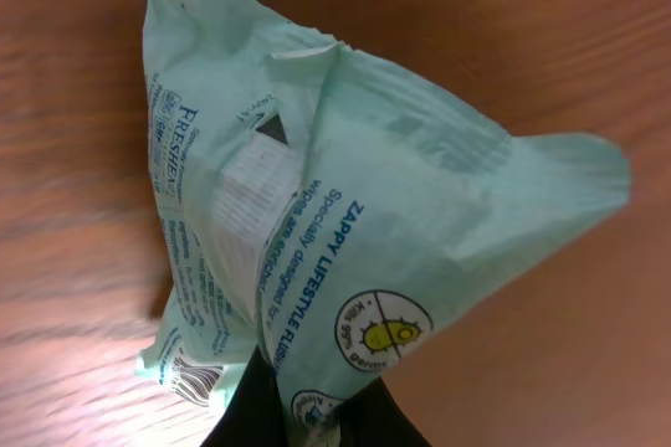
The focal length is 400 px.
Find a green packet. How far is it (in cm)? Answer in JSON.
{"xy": [359, 206], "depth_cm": 7.1}
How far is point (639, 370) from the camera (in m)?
0.256
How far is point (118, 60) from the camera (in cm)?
14.3
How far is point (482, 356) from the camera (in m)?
0.213
